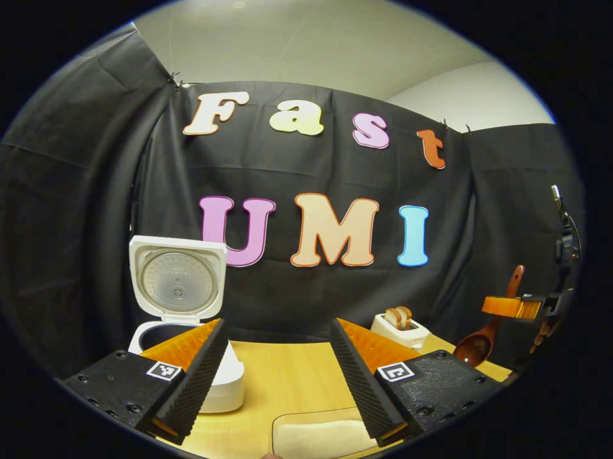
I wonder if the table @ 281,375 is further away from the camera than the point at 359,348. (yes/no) yes
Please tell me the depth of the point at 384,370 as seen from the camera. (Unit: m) About 0.068 meters from the camera.
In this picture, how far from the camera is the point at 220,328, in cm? The camera is 12.5 centimeters from the point at 220,328.
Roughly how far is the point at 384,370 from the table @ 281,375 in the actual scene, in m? About 0.545 meters, straight-line.
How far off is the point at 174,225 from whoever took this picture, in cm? About 69.6 centimeters from the camera.
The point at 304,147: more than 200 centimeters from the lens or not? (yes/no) no
